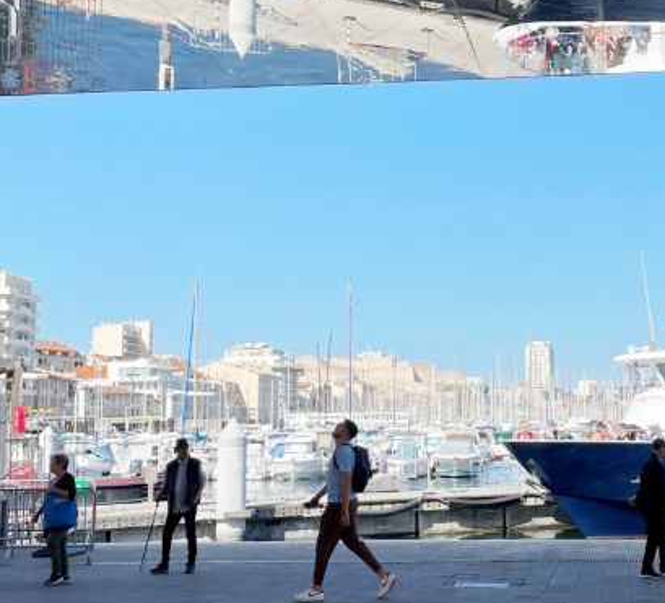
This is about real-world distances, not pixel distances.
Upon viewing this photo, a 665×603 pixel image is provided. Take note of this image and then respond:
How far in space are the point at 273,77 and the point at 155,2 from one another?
278cm

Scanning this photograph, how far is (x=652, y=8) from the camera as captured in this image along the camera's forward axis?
13.9 metres

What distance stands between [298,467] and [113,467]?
9697mm

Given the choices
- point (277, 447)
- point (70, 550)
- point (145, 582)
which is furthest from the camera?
point (277, 447)

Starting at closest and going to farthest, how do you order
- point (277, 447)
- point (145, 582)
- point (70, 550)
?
1. point (145, 582)
2. point (70, 550)
3. point (277, 447)

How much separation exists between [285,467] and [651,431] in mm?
43962

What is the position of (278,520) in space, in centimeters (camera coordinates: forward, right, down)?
(3521, -140, 573)

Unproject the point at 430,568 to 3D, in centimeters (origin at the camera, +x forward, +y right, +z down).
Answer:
(1435, 105, 284)

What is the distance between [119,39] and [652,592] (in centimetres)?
823

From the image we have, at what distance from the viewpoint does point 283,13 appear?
1428 cm

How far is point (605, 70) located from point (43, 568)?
349 inches

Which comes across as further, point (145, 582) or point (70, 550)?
point (70, 550)

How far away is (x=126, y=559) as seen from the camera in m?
16.2

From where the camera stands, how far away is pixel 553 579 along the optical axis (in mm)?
13173

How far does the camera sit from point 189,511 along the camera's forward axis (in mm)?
14242

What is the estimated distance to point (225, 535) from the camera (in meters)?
27.3

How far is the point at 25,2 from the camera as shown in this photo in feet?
45.7

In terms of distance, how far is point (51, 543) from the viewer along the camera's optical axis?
13403mm

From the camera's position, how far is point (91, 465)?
72.0m

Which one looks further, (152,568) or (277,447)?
(277,447)

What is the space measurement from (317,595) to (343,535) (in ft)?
1.81

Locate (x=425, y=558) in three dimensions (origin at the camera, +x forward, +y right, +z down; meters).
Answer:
(15.40, 1.07, 2.94)

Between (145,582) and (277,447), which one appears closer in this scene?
(145,582)
